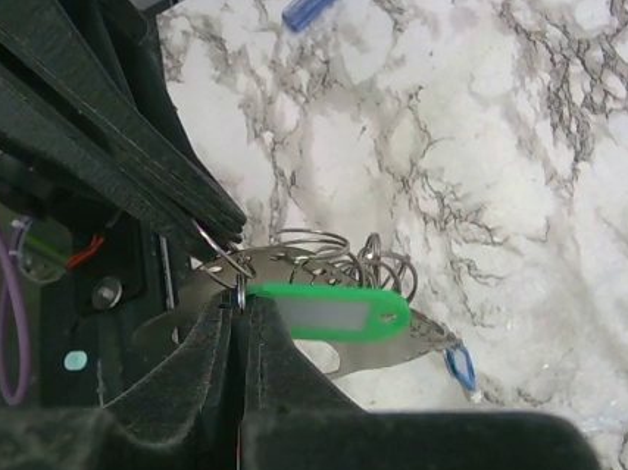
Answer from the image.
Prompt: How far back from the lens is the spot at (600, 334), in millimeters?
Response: 344 mm.

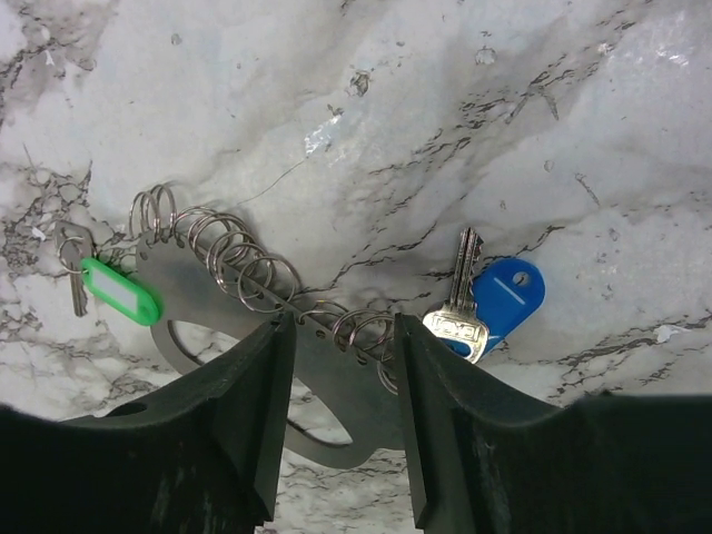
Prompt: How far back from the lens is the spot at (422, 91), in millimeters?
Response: 144 mm.

